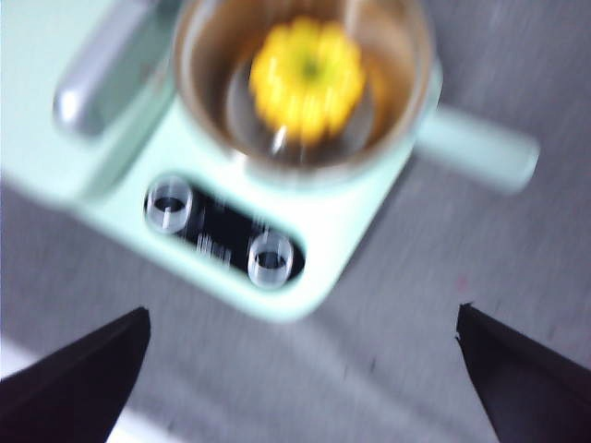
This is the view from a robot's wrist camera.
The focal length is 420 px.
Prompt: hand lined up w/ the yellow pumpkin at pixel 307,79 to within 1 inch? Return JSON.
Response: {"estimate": false}

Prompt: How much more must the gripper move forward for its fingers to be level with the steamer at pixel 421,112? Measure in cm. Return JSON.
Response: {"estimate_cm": 14.8}

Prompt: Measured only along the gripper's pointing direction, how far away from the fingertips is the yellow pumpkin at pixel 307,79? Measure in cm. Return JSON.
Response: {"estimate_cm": 19.3}

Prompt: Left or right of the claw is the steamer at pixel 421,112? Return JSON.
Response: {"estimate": "right"}

